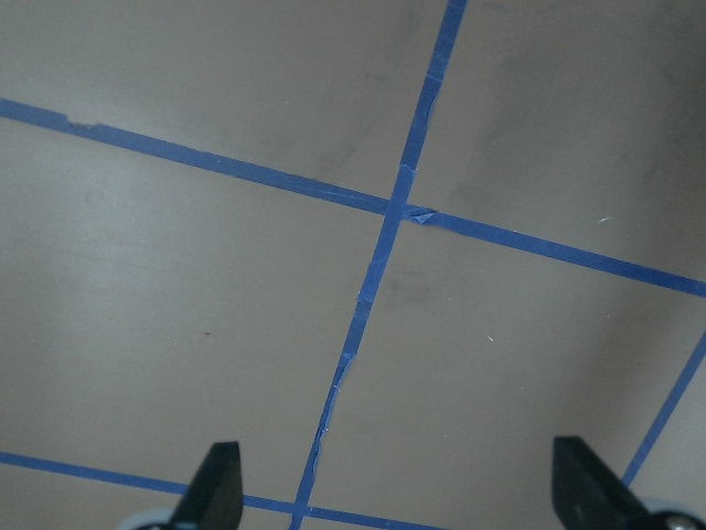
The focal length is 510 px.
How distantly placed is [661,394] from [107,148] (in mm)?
398

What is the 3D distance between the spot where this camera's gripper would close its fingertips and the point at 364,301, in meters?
0.169

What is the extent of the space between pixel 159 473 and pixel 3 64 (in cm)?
27.4

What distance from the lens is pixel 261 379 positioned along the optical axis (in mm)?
341

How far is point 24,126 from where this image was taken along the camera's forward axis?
0.277m

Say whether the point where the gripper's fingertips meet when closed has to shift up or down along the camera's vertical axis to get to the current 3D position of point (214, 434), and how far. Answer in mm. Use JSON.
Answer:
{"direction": "down", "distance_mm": 58}

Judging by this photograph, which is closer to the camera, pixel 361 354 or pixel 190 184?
pixel 190 184

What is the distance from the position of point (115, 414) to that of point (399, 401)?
7.58 inches

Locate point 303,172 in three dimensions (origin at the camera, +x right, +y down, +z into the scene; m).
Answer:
(-0.029, -0.054, 0.295)

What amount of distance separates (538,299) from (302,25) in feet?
0.715

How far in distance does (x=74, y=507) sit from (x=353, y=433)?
21.1 centimetres

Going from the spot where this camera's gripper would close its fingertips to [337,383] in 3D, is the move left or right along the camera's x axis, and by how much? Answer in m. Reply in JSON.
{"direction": "left", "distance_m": 0.024}

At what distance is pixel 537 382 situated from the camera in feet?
1.165

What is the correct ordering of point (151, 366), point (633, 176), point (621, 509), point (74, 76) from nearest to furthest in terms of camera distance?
point (621, 509)
point (74, 76)
point (633, 176)
point (151, 366)

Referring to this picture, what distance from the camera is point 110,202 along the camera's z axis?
29.4cm

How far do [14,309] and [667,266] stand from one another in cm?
41.2

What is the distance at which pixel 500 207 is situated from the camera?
0.309m

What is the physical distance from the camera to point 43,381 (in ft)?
1.090

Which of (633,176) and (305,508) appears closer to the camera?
(633,176)

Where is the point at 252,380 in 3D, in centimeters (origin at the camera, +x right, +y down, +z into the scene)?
(-6.8, 7.6, 34.1)

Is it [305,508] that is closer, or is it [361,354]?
[361,354]

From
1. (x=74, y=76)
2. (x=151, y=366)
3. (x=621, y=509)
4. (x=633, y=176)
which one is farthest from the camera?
(x=151, y=366)

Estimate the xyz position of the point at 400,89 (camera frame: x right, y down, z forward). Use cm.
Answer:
(2.6, -9.8, 28.3)

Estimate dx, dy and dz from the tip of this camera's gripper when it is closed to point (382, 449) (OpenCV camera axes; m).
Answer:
(0.008, 0.073, 0.207)

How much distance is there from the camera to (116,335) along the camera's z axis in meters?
0.324

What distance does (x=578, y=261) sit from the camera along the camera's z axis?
0.325 metres

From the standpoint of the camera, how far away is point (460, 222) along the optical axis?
31.2cm
